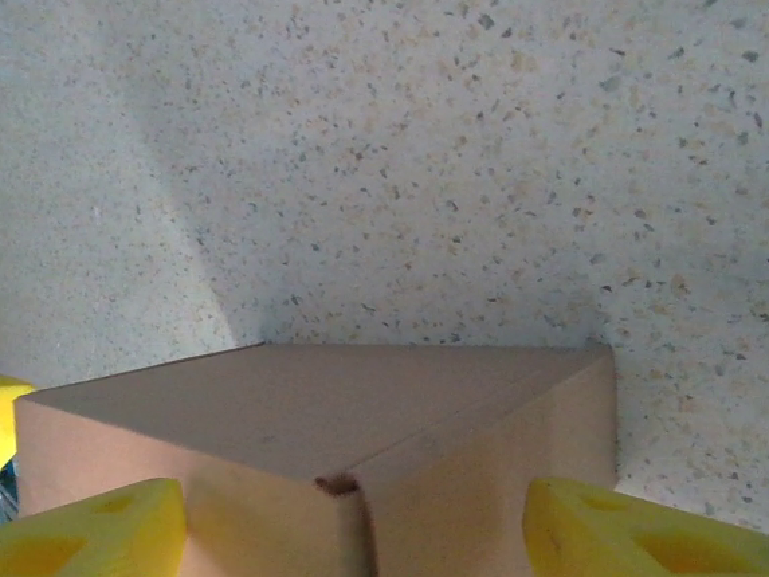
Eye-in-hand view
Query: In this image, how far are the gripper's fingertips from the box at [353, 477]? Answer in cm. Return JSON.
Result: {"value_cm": 2.2}
